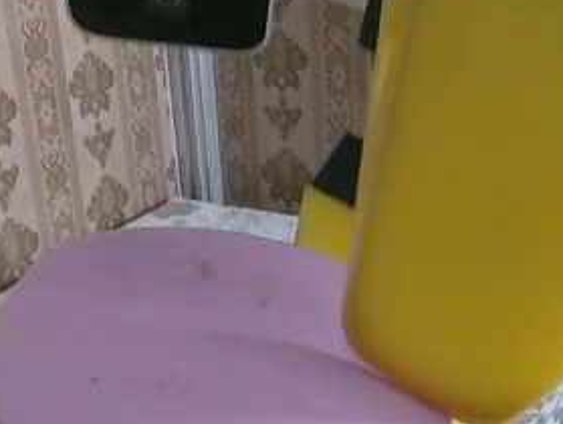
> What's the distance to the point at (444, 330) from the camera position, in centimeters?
6.4 centimeters
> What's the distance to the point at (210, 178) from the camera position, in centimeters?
96.3 centimeters
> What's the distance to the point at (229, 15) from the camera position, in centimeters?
15.5 centimeters
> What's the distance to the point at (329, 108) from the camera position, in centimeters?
86.6 centimeters
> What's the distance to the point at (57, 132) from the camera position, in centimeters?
77.5 centimeters
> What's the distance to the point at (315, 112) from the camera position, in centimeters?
87.6 centimeters
